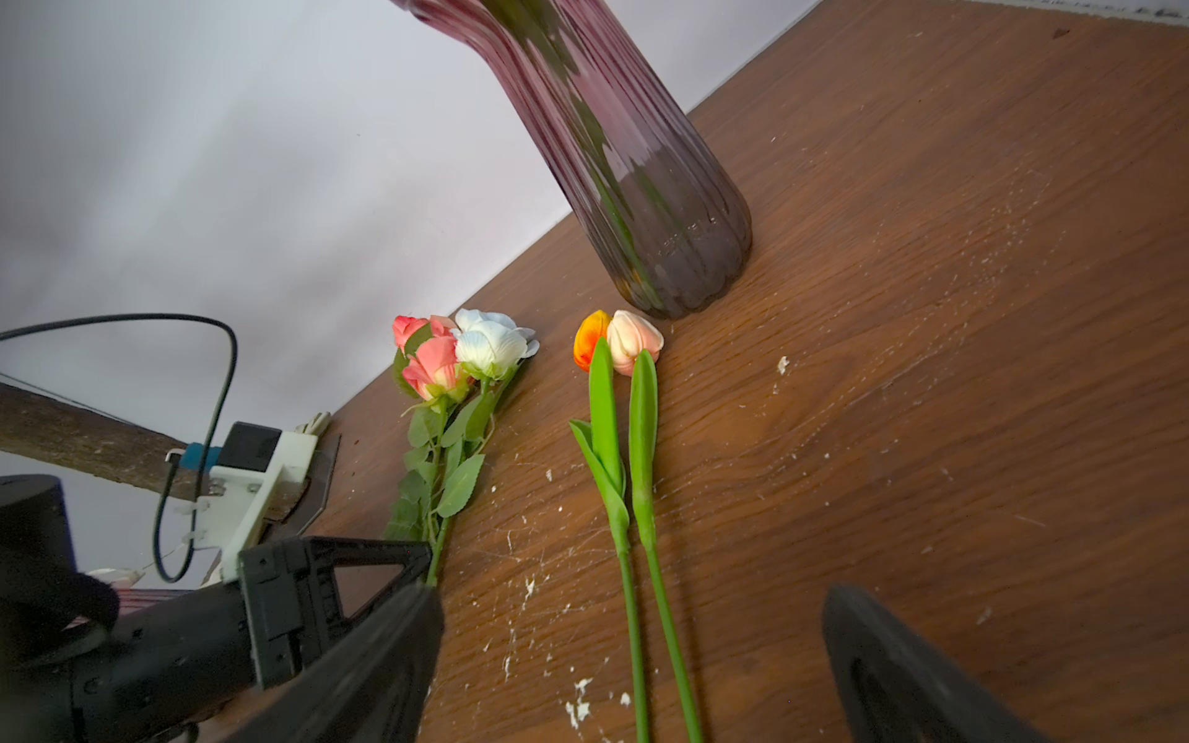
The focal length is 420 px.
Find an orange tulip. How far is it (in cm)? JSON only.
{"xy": [592, 329], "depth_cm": 30.6}
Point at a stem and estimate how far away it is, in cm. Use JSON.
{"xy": [654, 563], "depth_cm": 19.6}
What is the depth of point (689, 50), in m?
0.463
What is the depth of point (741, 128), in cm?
39.1
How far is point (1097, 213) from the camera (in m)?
0.175
